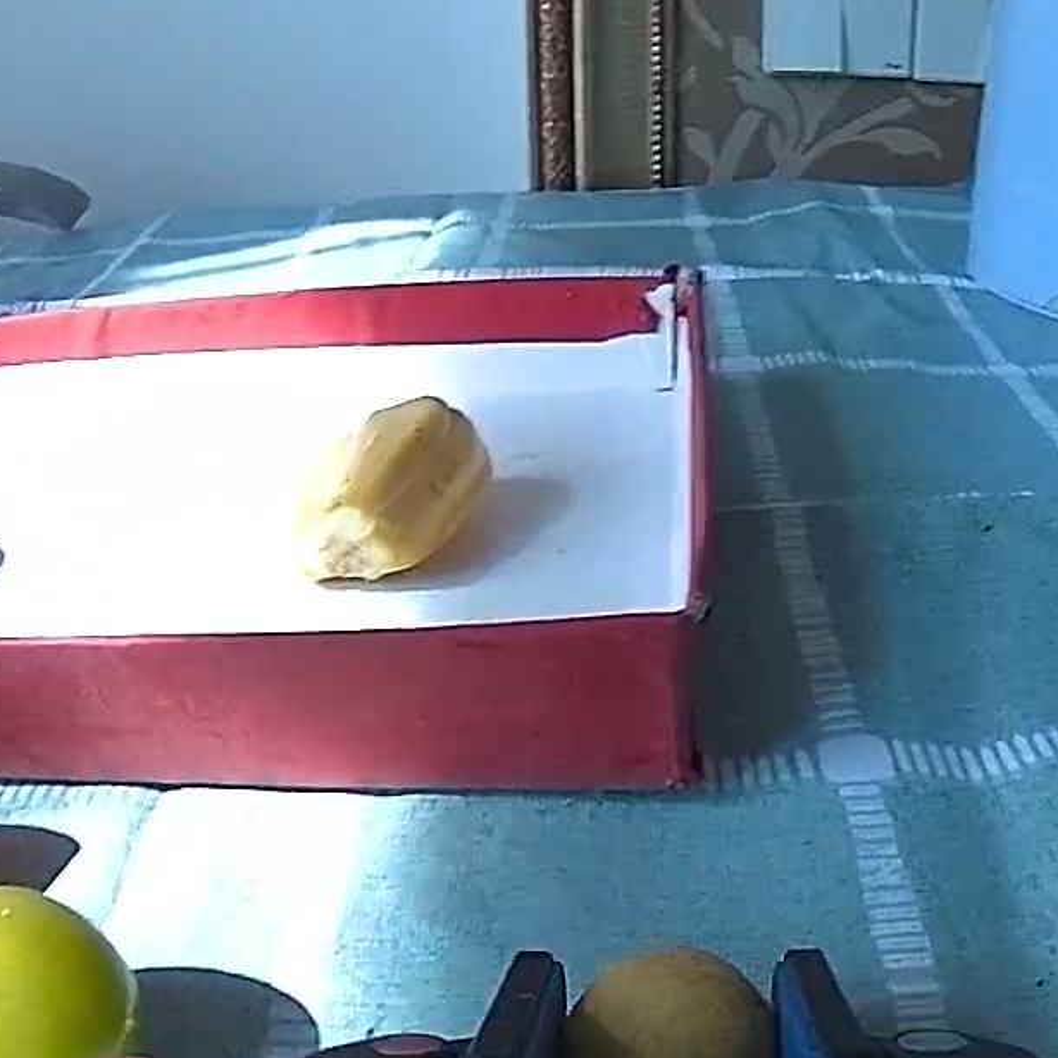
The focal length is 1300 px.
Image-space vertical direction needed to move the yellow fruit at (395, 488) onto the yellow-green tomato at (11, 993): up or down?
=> Down.
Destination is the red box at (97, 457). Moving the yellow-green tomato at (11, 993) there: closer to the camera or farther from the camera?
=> Farther.
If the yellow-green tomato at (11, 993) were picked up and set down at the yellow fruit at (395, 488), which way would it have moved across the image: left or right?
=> Right.
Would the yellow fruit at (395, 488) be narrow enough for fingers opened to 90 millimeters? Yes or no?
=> Yes.
